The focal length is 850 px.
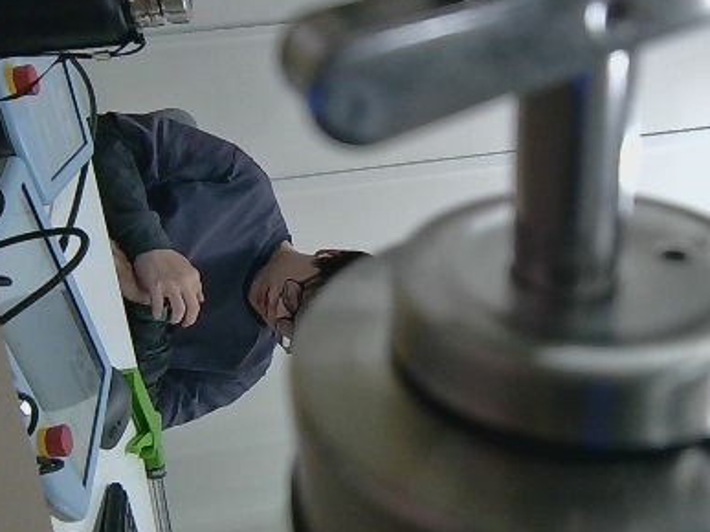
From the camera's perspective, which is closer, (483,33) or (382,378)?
(483,33)

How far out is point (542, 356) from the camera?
13.5cm

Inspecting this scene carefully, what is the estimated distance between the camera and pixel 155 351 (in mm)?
1397

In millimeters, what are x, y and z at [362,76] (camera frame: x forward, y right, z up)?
(119, 1, 26)

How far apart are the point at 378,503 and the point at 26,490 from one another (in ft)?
1.485

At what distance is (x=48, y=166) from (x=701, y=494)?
2.828ft

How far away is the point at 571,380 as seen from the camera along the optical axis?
133mm

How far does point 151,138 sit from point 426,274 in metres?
1.356

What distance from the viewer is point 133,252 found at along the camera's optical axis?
4.349ft

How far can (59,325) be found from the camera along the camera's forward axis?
0.864 meters

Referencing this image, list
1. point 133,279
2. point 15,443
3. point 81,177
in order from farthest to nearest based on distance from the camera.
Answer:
point 133,279, point 81,177, point 15,443

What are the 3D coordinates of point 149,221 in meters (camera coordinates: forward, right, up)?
(1.352, -0.314, 0.069)

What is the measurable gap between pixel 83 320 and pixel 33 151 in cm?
18.6

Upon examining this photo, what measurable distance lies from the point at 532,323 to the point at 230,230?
1.363 m

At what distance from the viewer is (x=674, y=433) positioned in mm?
133

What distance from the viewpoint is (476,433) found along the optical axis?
0.462 feet

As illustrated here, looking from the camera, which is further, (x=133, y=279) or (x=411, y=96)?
(x=133, y=279)

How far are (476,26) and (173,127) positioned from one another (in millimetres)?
1424

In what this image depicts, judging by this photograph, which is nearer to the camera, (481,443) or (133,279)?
(481,443)

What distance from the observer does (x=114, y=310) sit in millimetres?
1180

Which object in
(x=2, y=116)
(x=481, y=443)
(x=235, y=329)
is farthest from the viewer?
(x=235, y=329)

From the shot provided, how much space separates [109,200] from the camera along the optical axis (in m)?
1.339

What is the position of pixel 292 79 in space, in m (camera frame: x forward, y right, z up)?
(0.125, -0.009, 0.027)
